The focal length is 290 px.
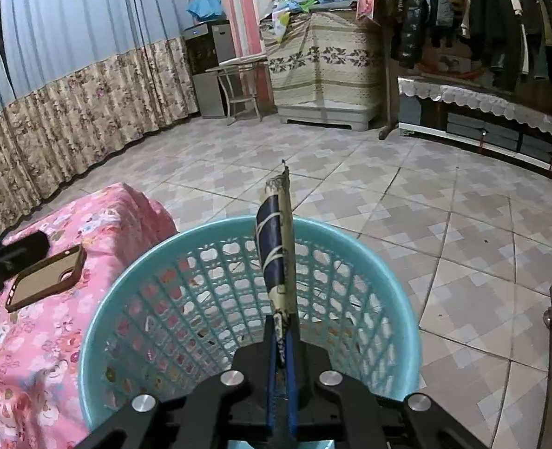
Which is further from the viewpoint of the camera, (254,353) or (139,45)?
(139,45)

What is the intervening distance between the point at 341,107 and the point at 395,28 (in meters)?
0.727

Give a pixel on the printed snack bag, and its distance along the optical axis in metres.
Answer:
(278, 259), 0.119 metres

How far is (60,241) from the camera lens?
1.140 feet

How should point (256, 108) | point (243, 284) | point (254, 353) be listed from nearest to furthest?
point (254, 353) → point (243, 284) → point (256, 108)

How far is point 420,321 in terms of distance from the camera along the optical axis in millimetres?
671

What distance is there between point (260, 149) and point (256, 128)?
513mm

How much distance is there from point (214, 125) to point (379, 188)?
1777 millimetres

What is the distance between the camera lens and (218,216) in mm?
1220

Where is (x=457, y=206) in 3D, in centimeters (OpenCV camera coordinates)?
(77.0, -9.3, 104.4)

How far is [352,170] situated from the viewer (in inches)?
54.68

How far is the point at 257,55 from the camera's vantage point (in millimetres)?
2212

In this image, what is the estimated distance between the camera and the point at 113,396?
163mm

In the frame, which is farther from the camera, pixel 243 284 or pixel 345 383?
pixel 243 284

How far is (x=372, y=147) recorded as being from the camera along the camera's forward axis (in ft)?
5.227

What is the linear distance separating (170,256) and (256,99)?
2.459 m

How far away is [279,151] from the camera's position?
1699 mm

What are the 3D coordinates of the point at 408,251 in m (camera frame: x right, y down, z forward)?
(0.444, 0.084, 0.886)
